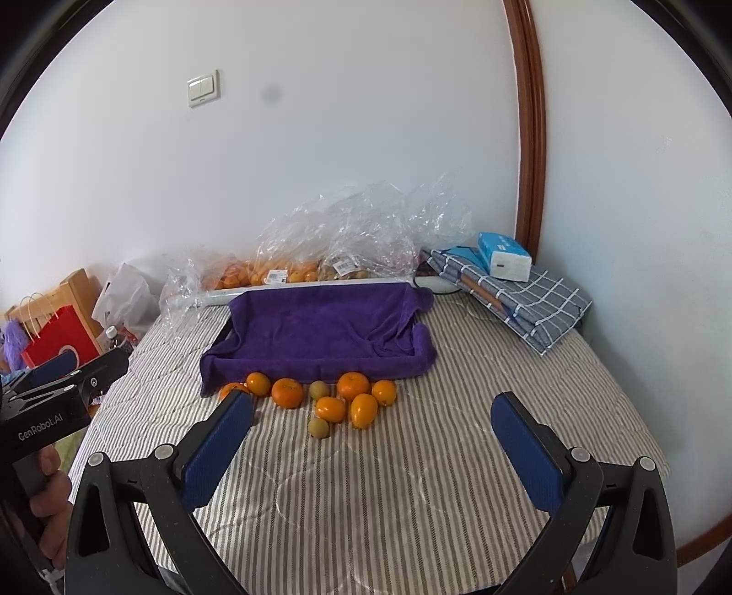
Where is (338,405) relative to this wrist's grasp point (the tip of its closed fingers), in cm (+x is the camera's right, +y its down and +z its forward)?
(-3.9, 7.5, 19.1)

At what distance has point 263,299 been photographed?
531 mm

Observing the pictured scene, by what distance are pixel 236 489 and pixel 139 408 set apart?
0.816ft

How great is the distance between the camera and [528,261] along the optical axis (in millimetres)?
491

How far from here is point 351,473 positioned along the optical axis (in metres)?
0.264

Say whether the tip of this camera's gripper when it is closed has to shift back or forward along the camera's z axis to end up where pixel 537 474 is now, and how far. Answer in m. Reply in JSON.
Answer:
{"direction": "back", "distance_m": 0.062}

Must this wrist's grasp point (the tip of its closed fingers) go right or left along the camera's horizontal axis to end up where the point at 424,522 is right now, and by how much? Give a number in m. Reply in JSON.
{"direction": "right", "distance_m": 0.050}

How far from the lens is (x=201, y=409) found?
338mm

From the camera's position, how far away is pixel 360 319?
0.487 m

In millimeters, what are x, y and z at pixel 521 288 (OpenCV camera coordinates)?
(301, -46, 506)

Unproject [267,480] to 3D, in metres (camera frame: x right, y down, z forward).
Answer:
(-0.114, 0.186, 0.255)

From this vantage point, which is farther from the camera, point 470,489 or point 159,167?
point 159,167

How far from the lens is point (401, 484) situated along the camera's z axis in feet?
0.822

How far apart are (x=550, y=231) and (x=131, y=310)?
1119 millimetres

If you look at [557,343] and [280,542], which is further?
[557,343]

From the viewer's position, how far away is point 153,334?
19.34 inches

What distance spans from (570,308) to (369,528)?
0.491 m

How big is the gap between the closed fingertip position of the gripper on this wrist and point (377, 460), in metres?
0.194

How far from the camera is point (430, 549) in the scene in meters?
0.187

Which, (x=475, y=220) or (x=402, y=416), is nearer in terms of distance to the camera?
(x=402, y=416)

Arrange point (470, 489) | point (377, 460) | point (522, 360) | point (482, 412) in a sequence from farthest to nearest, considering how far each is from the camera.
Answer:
1. point (522, 360)
2. point (482, 412)
3. point (377, 460)
4. point (470, 489)

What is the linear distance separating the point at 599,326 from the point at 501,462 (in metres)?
0.409

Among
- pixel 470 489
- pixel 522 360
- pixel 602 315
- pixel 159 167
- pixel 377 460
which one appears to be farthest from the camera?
pixel 159 167

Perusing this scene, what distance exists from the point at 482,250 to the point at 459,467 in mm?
464

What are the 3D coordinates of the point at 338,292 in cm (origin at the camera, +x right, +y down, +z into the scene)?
(-6.1, -3.6, 53.0)

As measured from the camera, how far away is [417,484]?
25.0 cm

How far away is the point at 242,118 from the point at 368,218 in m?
0.399
